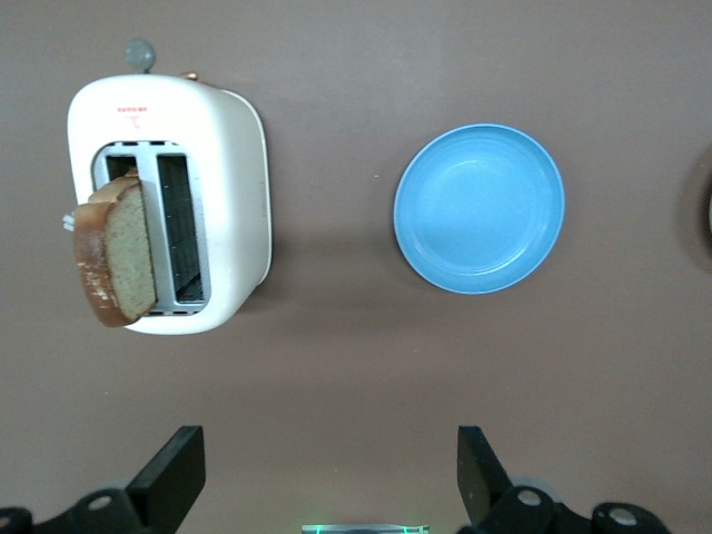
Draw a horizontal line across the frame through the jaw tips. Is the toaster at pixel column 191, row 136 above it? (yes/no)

yes

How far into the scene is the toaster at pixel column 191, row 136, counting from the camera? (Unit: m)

0.342 metres

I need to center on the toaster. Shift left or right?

left

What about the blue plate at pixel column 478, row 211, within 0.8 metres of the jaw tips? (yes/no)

yes

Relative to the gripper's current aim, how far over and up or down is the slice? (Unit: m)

left 0.166 metres, up 0.067 metres

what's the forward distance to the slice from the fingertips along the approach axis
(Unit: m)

0.147 metres

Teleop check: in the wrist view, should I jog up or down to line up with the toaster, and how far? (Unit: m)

up 0.154 metres

